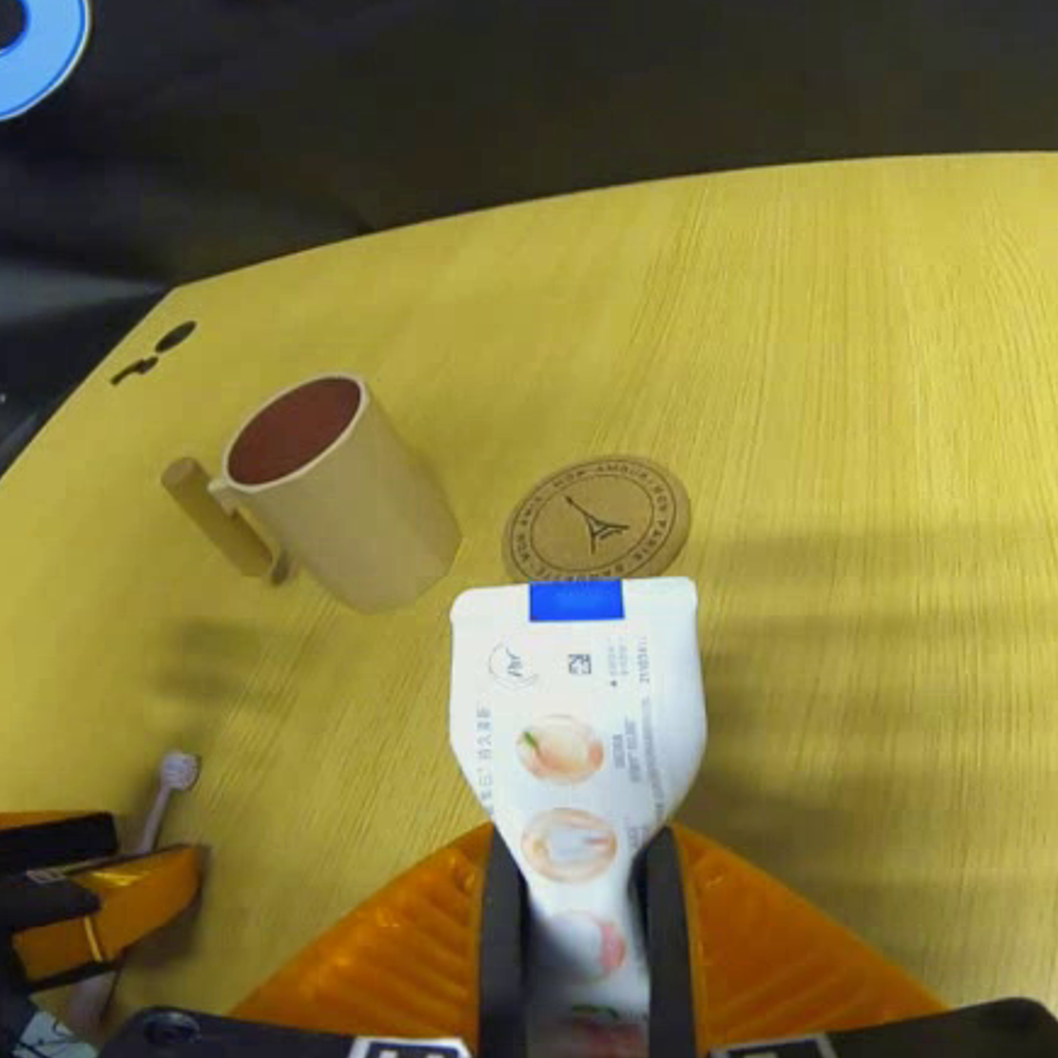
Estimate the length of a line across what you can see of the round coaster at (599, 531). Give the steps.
Real size: about 9.0 cm
Edge pixels: (509, 518), (687, 518)
Size in pixels = 687 - 509 = 178 px
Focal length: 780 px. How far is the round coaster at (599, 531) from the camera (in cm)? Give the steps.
Depth = focal length * real size / size in pixels = 780 * 9.0 / 178 = 39.4 cm
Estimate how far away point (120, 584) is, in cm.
47.0
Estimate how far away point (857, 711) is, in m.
0.261
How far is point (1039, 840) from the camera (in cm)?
20.1
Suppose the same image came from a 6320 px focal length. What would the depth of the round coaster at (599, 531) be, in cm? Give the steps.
Depth = focal length * real size / size in pixels = 6320 * 9.0 / 178 = 319.6 cm
